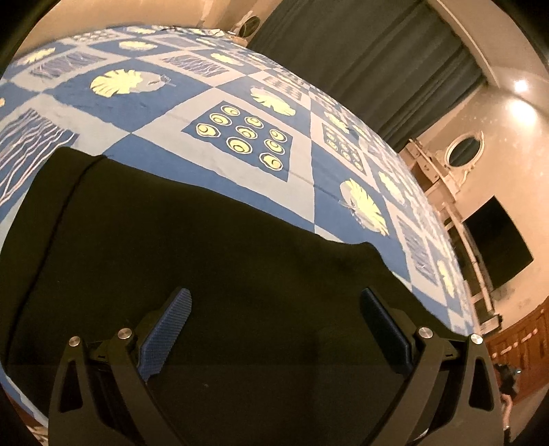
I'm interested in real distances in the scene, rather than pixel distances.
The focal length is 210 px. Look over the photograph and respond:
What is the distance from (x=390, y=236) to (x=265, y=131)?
0.29 m

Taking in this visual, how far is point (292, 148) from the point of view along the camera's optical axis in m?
0.32

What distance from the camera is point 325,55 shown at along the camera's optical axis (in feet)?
6.39

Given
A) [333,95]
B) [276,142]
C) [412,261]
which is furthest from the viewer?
[333,95]

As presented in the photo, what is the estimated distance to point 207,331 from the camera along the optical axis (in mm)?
98

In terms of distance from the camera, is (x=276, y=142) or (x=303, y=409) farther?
(x=276, y=142)

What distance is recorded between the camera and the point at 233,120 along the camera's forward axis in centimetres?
28.1

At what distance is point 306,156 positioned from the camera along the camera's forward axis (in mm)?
334

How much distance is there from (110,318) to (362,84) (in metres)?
3.15

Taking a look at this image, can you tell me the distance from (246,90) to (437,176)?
2.40 metres

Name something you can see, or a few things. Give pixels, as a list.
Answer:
- oval mirror (463,154)
- dark screen (498,240)

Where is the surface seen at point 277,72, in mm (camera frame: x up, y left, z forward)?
(767, -14, 818)

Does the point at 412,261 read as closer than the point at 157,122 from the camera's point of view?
No

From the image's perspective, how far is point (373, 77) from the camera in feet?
6.71

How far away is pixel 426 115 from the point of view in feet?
7.26

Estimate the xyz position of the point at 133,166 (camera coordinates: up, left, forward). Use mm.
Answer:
(55, 123, 147)

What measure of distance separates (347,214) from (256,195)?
15.1 centimetres

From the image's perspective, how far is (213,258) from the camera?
0.12 meters
